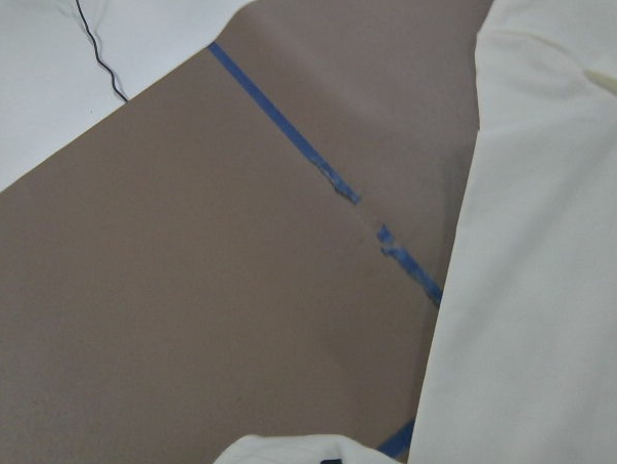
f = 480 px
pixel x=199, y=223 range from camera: 39 centimetres
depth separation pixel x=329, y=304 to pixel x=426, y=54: 8 centimetres
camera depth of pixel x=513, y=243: 31 centimetres
